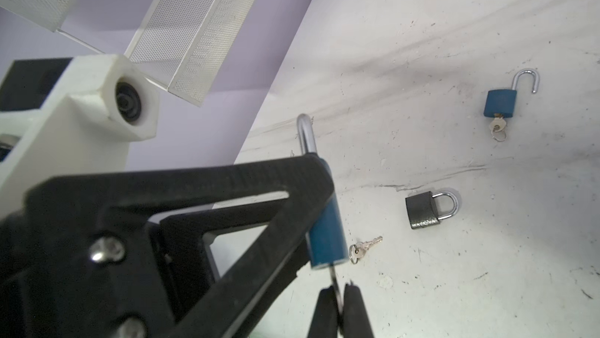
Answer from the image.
Q1. What's the span of the grey padlock along its longest direction? Answer in a sentence.
A1. The longest measurement of the grey padlock is around 5.1 centimetres.

Q2. Which sits closer to the camera, the thin metal key or the grey padlock, in this frame? Answer in a sentence.
A2. Of the thin metal key and the grey padlock, nearest the camera position is the grey padlock.

